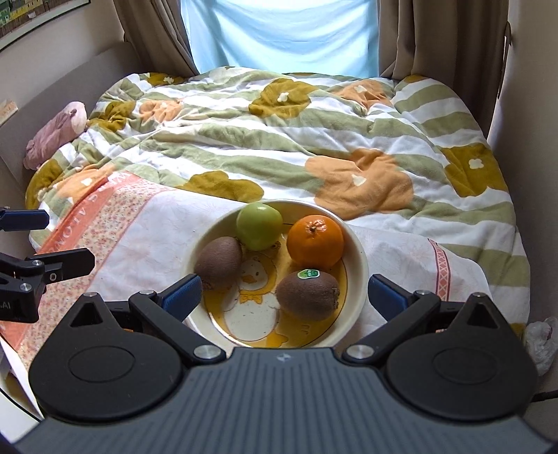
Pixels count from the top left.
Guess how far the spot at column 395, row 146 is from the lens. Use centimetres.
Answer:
66.1
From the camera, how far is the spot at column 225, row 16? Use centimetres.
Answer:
117.1
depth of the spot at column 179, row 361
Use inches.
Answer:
2.0
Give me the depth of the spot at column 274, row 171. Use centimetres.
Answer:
66.6
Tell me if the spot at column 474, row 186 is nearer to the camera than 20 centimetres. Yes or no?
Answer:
No
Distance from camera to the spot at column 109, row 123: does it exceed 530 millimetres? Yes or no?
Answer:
Yes
